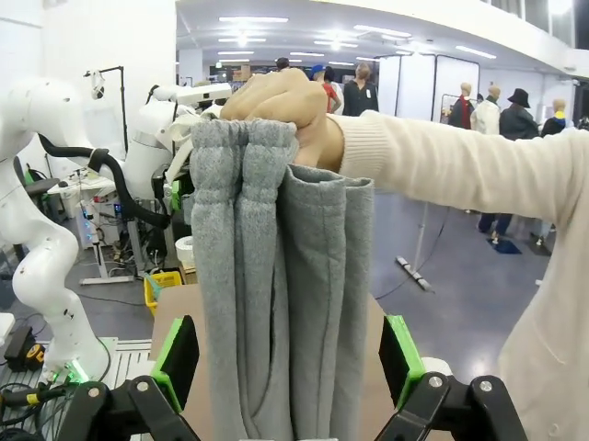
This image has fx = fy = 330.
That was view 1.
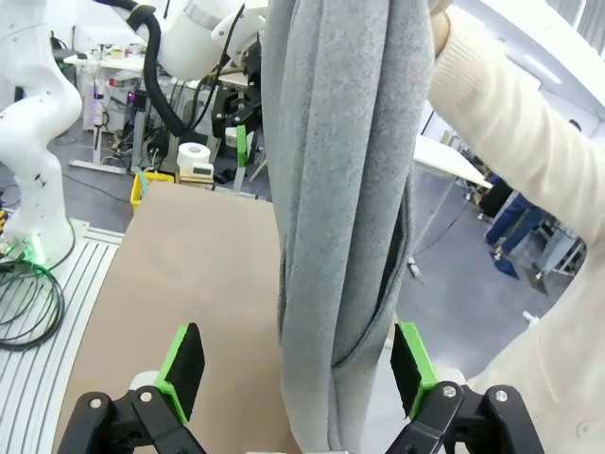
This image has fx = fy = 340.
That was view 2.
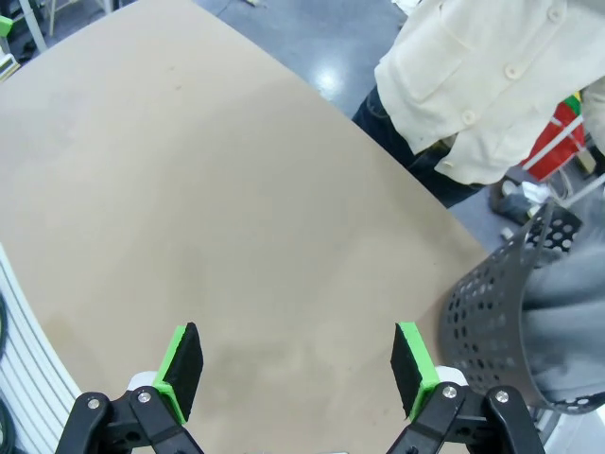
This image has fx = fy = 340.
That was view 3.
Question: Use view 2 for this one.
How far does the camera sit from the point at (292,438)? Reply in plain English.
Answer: Roughly 0.43 m.

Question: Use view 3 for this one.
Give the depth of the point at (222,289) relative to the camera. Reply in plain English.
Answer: I'd estimate 0.43 m.

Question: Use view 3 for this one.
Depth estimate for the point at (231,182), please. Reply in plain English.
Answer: Estimated at 0.49 m.

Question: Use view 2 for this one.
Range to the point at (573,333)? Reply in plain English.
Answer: It's roughly 0.38 m from the lens.

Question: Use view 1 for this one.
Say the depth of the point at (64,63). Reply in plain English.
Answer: 2.88 m or so.

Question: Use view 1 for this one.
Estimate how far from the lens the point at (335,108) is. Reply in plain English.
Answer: Looks like 3.99 m.

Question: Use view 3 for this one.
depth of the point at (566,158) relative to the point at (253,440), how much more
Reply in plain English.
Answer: It's 1.23 m farther away.

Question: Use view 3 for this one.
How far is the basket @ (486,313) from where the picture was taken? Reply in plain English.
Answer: It's about 0.32 m away.

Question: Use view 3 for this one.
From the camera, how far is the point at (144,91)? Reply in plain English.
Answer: Maybe 0.53 m.

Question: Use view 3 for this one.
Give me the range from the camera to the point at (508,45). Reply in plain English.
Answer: 0.35 m.

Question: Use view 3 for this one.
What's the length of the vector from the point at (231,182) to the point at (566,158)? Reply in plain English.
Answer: About 2.07 m apart.

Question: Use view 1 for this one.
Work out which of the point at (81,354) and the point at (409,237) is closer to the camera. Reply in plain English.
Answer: The closer one is the point at (81,354).

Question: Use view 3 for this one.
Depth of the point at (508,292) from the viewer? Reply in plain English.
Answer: It's 0.29 m away.

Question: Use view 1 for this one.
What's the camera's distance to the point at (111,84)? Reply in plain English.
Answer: I'd say 2.09 m.

